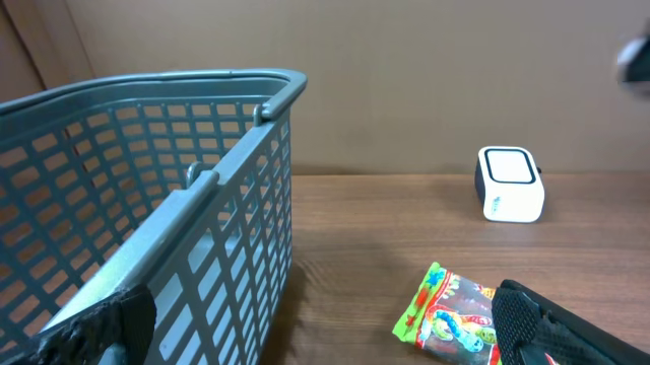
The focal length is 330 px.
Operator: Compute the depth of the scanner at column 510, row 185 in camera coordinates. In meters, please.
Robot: The depth is 0.534 meters.
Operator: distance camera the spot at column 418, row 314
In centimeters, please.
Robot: It's about 37.5 centimeters away.
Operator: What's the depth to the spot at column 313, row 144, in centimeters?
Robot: The depth is 70.4 centimeters.
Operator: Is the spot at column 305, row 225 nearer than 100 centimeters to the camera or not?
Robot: yes
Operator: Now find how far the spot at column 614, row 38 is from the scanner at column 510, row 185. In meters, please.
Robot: Approximately 0.308 meters.
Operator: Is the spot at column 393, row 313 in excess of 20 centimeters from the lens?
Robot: yes
